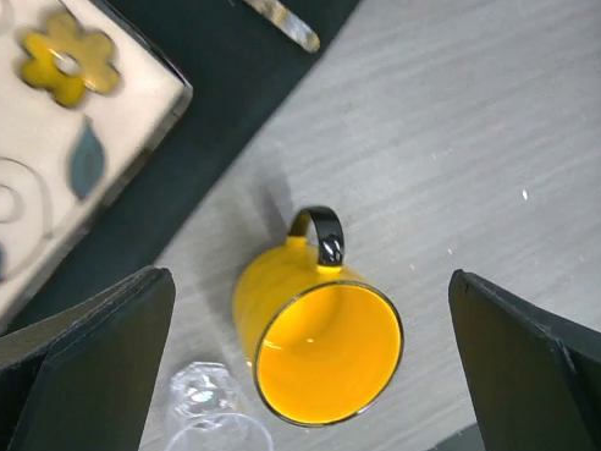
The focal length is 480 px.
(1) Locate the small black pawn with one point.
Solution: Small black pawn not found.
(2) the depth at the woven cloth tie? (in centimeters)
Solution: Not visible.
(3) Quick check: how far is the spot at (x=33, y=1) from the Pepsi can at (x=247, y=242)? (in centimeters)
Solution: No Pepsi can in view.
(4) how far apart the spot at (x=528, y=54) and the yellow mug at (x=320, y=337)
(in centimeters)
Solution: 26.4
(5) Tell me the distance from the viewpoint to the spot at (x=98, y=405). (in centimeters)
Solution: 10.1
